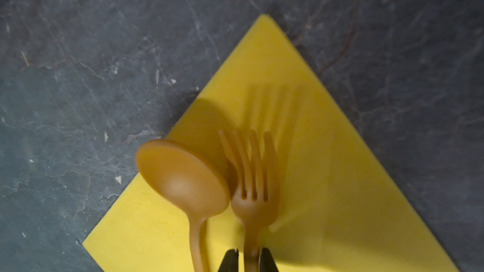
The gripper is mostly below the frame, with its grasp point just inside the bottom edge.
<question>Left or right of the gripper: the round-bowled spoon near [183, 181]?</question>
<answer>Left</answer>
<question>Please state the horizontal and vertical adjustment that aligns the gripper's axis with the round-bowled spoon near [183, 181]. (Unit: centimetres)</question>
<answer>Left by 2.6 centimetres, then up by 4.1 centimetres</answer>
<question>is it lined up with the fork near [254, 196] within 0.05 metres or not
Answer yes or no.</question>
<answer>Yes</answer>
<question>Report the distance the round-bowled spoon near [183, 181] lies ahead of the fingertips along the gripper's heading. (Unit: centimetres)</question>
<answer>0.5 centimetres</answer>
